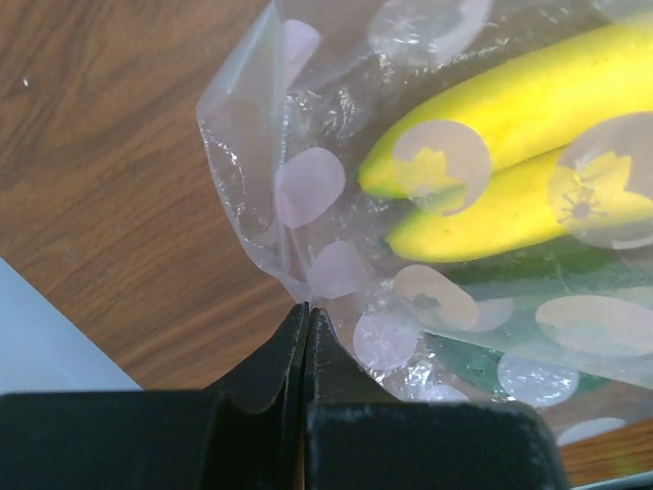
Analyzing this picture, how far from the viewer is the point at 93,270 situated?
231mm

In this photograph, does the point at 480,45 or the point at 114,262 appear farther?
the point at 114,262

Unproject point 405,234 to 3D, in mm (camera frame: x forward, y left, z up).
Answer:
(154, -28, 5)

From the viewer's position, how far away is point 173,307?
237 mm

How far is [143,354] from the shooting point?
260mm

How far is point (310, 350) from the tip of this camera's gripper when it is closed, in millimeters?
49

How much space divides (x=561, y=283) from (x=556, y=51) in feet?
0.262

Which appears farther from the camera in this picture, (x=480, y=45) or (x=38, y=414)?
(x=480, y=45)

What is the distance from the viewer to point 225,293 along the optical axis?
8.94 inches

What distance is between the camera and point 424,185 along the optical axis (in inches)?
5.53

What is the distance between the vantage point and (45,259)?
0.760 ft

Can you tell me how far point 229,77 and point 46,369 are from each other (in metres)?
0.248

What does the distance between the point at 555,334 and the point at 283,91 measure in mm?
149

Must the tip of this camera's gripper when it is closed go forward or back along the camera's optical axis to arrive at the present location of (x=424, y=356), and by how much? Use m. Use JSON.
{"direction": "forward", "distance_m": 0.033}

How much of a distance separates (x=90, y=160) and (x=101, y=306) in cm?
9.5

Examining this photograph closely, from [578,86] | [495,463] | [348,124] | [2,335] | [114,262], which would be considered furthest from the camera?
[2,335]

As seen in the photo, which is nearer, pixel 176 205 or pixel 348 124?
pixel 348 124

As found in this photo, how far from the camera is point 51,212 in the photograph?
0.215 metres

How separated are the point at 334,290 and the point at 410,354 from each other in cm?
4.7

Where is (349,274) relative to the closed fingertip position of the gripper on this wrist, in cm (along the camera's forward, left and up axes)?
(2.2, -1.5, 1.3)

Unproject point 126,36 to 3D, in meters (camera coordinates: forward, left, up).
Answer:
(0.168, 0.088, 0.090)

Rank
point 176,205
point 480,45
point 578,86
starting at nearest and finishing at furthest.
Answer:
1. point 578,86
2. point 480,45
3. point 176,205

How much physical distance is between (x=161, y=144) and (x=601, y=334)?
0.205m

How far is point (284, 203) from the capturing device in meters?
0.175

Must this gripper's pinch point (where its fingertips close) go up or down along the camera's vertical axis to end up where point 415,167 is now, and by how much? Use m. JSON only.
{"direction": "up", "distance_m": 0.052}

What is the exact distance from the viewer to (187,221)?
0.681 ft

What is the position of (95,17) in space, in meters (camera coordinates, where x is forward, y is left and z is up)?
(0.166, 0.100, 0.097)
